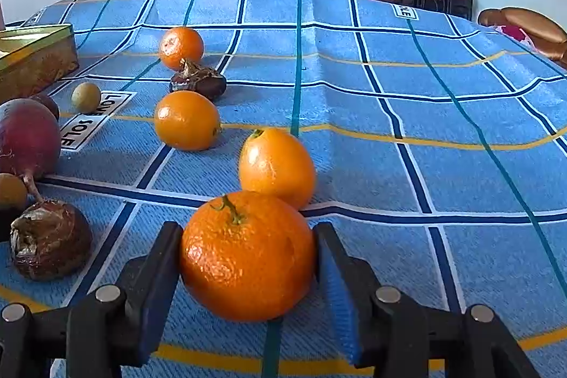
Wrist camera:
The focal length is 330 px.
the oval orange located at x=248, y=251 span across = 4.3 cm.
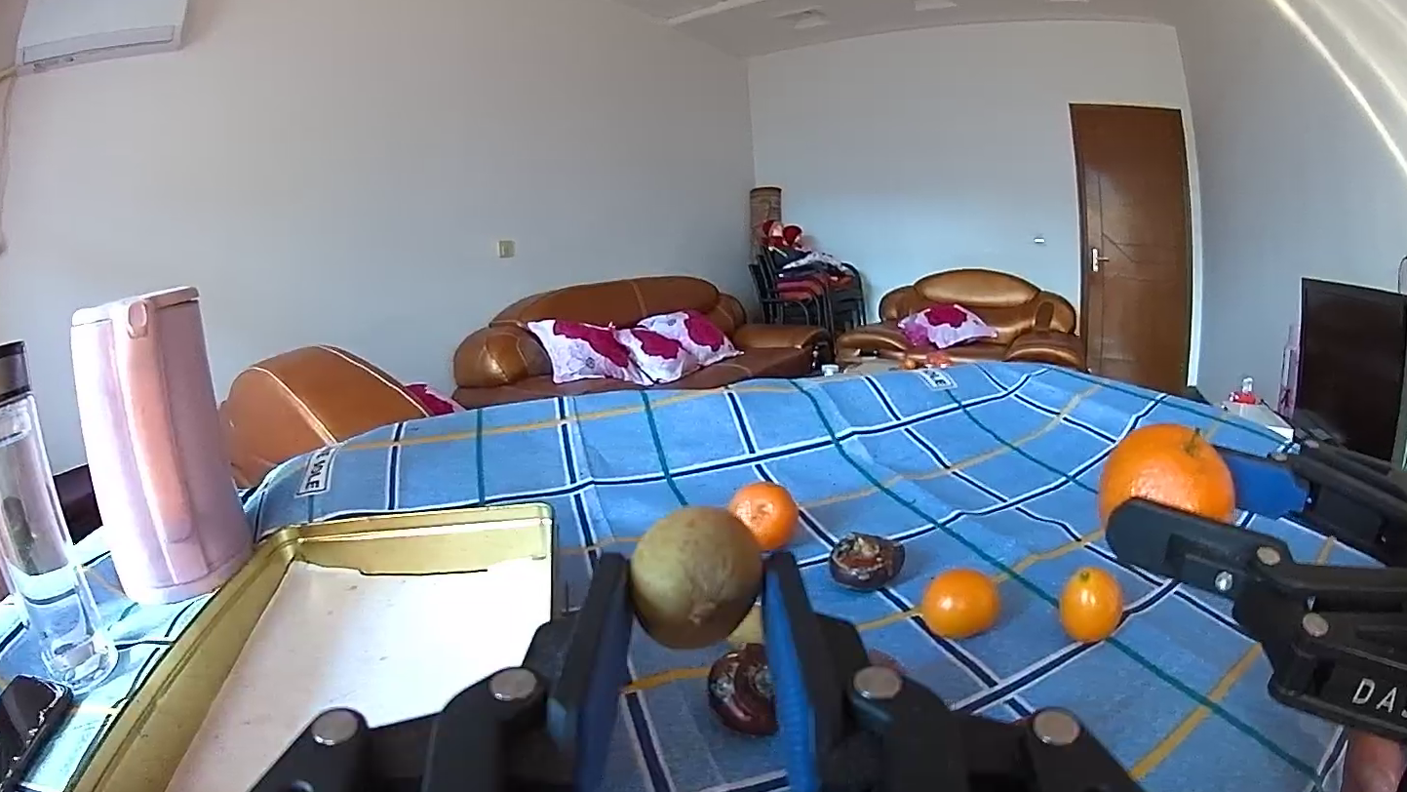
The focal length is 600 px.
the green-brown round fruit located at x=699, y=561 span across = 2.5 cm.
